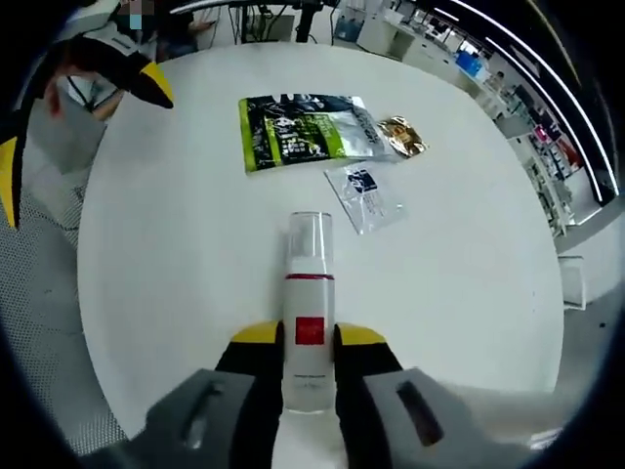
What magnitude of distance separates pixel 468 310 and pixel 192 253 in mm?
258

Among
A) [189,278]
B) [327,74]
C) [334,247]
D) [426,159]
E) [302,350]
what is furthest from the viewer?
[327,74]

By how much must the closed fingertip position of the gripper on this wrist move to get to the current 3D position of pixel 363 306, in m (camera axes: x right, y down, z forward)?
(0.028, -0.003, 0.012)

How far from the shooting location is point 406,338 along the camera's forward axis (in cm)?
13.6

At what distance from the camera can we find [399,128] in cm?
22.3

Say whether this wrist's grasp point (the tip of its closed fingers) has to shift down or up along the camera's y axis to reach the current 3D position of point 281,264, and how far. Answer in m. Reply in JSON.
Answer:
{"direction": "up", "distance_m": 0.035}

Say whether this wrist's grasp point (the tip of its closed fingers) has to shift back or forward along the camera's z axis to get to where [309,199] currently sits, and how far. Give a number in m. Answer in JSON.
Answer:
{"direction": "forward", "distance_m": 0.034}

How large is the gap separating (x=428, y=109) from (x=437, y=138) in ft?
0.31

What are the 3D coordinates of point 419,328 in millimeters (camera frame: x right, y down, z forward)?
(91, 79, 141)

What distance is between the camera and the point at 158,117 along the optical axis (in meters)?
0.17

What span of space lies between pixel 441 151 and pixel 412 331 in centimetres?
25.1

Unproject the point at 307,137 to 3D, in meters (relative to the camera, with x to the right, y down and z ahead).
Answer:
(-0.003, -0.094, 0.184)

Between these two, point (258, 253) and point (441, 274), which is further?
point (441, 274)

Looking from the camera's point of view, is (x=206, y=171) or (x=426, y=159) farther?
(x=426, y=159)

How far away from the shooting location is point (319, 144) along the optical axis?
0.18m

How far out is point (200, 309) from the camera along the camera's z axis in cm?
11.6

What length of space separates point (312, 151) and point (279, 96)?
10.2 centimetres

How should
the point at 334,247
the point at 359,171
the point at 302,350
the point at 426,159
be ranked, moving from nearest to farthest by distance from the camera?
1. the point at 302,350
2. the point at 334,247
3. the point at 359,171
4. the point at 426,159

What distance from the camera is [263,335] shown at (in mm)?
88

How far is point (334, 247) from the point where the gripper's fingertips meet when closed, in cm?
5.2

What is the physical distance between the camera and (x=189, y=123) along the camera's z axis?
0.17m

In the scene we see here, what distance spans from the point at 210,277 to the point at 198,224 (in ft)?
0.13

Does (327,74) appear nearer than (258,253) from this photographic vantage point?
No

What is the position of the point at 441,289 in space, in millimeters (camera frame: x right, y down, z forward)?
(123, 52, 158)

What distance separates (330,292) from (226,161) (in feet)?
0.45

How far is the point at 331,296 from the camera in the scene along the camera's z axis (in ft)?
0.35

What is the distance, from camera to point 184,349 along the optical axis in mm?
103
